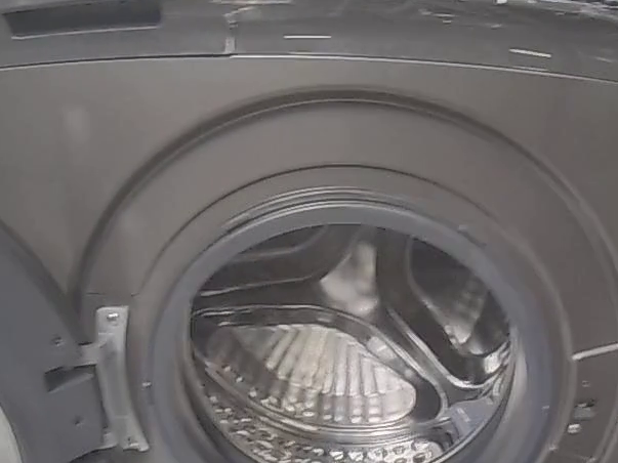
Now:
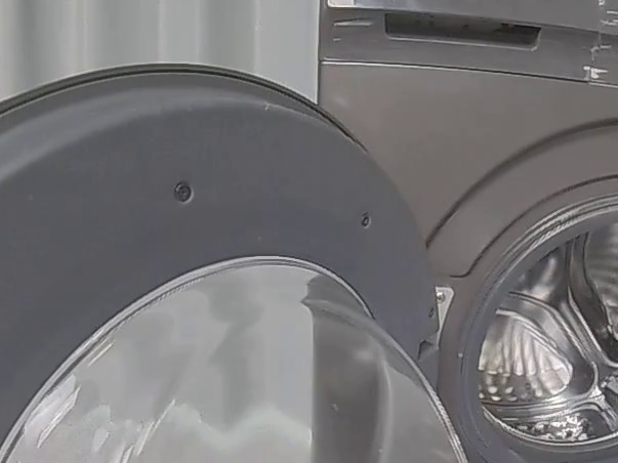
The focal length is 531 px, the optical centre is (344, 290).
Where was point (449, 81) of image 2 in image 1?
[77, 76]
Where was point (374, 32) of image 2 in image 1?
[1, 34]
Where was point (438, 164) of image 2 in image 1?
[78, 170]
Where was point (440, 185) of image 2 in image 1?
[84, 194]
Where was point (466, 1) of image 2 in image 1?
out of view
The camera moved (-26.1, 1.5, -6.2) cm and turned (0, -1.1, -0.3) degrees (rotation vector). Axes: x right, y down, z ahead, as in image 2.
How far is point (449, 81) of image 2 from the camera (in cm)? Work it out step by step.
Match in image 1: (77, 76)
Lens distortion: too large to triangulate
Estimated depth ≈ 39.7 cm
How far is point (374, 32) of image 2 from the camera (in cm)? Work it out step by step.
Match in image 1: (1, 34)
Lens distortion: too large to triangulate
Estimated depth ≈ 38.7 cm
